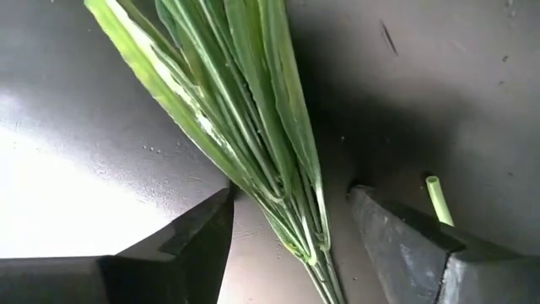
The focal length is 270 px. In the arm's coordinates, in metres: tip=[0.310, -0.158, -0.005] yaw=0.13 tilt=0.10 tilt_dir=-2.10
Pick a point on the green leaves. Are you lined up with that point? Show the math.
Green leaves: pixel (245, 110)
Going straight down, the gripper lands at: (303, 198)
Offset right in the image ≈ -0.020 m
Offset up in the image ≈ 0.038 m
Image right, in the arm's axes = (cos(yaw), sin(yaw)) = (cos(0.13), sin(0.13)) = (0.992, 0.130)
Image up, in the arm's axes = (-sin(yaw), cos(yaw)) = (-0.130, 0.992)
Move = offset right × image right + offset up × image up = -0.020 × (0.992, 0.130) + 0.038 × (-0.130, 0.992) = (-0.025, 0.035) m
New position = tip + move = (0.310, -0.158) + (-0.025, 0.035) = (0.285, -0.123) m
Distance to move = √((-0.025)² + 0.035²) = 0.043 m
Lined up (within 0.02 m)? 0.043 ≥ 0.02, so no
